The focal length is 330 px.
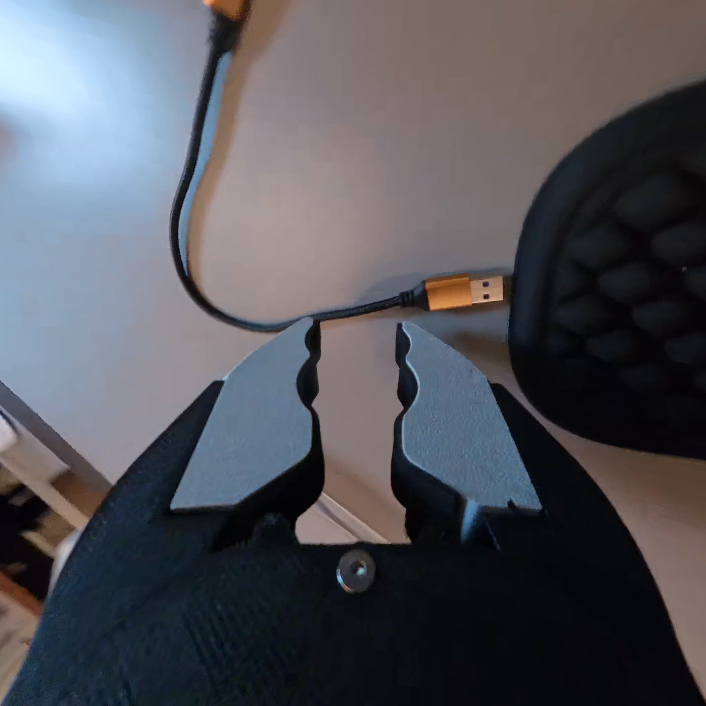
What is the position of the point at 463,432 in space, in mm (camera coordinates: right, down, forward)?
(26, 19, 78)

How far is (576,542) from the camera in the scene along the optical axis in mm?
57

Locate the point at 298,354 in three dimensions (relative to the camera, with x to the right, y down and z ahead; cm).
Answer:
(-1.7, 0.0, 10.5)

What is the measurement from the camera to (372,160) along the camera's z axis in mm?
127

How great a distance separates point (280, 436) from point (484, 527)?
0.152 ft

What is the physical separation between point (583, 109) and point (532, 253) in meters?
0.04

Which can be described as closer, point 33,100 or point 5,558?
point 33,100

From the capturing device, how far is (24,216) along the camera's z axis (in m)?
0.20

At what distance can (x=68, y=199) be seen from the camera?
18.6 centimetres

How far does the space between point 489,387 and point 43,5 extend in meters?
0.24

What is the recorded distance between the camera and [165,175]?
15.9cm

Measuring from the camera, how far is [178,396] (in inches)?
9.57

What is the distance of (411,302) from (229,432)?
9.2cm

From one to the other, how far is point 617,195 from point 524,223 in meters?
0.03

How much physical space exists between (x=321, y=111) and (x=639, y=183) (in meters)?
0.11

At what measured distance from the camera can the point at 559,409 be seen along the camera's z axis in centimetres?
13.3

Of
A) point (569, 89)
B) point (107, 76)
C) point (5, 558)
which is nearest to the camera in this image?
point (569, 89)

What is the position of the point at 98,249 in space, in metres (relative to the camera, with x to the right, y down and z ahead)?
(-0.152, -0.062, 0.197)

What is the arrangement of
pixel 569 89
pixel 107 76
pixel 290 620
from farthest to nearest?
pixel 107 76, pixel 569 89, pixel 290 620

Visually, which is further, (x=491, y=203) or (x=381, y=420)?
(x=381, y=420)

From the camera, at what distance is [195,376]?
225 millimetres

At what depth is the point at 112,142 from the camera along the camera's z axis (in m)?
0.16

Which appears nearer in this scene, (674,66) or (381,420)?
(674,66)
